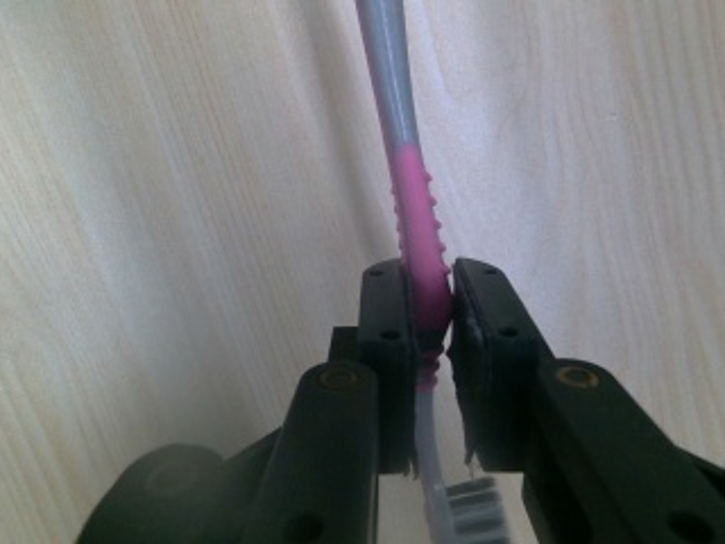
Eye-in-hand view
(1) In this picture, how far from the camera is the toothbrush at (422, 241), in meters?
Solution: 0.094 m
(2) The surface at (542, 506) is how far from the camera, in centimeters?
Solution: 7.0 cm
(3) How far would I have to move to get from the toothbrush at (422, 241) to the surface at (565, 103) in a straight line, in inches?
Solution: 3.7 in
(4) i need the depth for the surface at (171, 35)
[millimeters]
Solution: 151 mm
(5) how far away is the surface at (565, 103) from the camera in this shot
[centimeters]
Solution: 15.3 cm
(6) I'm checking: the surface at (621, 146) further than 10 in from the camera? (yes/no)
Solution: no
